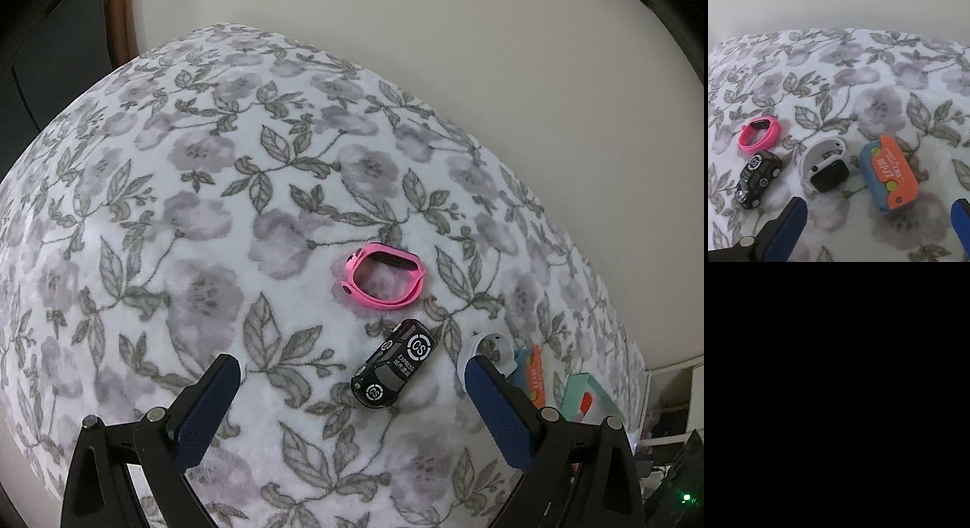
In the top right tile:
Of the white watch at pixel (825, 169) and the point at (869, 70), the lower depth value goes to the white watch at pixel (825, 169).
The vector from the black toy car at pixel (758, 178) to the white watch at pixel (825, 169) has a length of 83 millimeters.
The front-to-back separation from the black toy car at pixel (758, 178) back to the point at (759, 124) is 64 millimeters.
